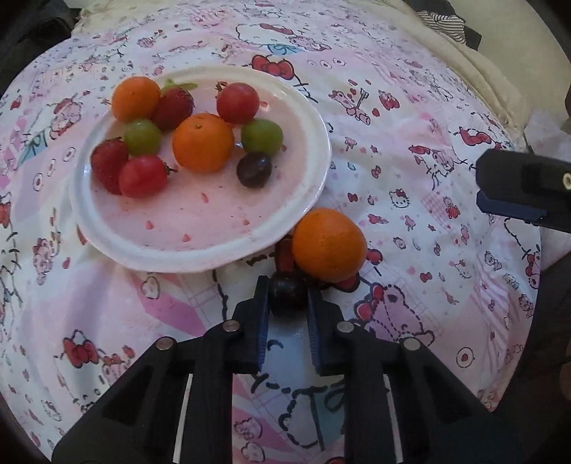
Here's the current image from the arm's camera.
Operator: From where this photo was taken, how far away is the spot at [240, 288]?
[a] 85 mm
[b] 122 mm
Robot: b
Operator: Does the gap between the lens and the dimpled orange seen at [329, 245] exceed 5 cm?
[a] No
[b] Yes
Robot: b
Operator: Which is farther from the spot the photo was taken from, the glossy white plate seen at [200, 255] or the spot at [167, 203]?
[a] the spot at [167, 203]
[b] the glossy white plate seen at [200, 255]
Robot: a
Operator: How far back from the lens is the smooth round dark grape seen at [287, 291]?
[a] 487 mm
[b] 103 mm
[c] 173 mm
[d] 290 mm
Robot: b
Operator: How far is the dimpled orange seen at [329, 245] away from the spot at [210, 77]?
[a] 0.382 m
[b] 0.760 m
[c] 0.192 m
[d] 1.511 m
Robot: c
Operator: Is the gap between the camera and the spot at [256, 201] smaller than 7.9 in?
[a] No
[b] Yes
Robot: b
